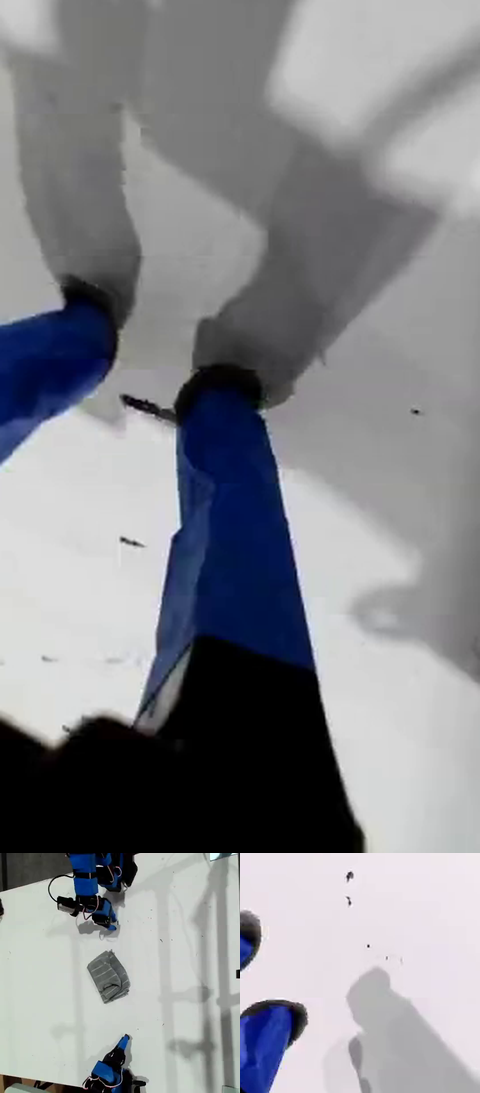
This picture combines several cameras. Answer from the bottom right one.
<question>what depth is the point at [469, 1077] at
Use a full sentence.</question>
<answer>Judging by eye, the point at [469, 1077] is 12.3 cm from the camera.</answer>
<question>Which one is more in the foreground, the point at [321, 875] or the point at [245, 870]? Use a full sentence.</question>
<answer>Checking the point at [321, 875] against the point at [245, 870], the one with less depth is the point at [321, 875].</answer>
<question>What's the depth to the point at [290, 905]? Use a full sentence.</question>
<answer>The depth of the point at [290, 905] is 20.2 cm.</answer>
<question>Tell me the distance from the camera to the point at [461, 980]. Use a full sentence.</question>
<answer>Looking through the camera, the point at [461, 980] is about 13.0 cm away.</answer>
